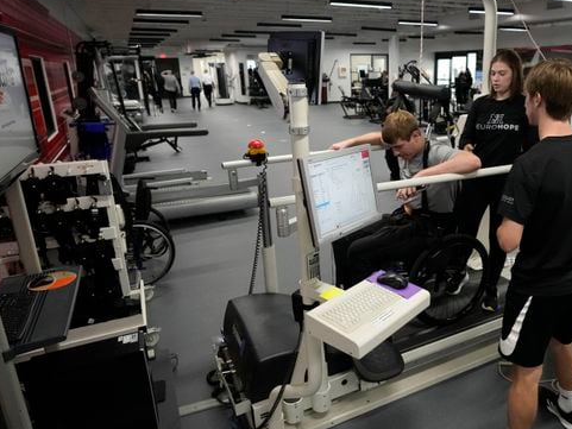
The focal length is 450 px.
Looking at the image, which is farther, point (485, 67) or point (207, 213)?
point (207, 213)

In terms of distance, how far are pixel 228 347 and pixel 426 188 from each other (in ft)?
4.45

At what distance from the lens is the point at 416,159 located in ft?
7.76

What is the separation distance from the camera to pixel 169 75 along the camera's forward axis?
58.0 ft

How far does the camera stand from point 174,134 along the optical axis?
17.3 ft

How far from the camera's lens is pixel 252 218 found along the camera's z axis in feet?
17.1

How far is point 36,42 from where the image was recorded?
236 inches

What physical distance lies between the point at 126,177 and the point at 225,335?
3.90m

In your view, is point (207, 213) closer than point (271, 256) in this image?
No

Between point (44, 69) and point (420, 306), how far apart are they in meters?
5.88

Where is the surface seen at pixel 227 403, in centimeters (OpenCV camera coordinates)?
(-28, 94, 228)

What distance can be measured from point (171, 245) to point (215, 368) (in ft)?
4.70

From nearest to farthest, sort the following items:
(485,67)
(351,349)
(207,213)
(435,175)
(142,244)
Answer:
1. (351,349)
2. (435,175)
3. (485,67)
4. (142,244)
5. (207,213)

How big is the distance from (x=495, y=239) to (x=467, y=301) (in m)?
0.42

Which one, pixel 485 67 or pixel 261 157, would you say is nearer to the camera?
pixel 261 157

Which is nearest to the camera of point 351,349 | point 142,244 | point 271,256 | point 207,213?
point 351,349

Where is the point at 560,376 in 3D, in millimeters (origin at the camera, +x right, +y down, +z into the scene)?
(1218, 720, 1811)

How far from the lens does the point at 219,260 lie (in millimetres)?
4094

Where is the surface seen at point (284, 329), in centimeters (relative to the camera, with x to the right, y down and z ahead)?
(0, 53, 205)

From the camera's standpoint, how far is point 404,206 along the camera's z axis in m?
2.49

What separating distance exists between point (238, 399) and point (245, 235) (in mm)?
2671

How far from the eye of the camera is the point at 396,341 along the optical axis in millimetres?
2309

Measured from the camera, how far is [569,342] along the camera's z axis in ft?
5.57
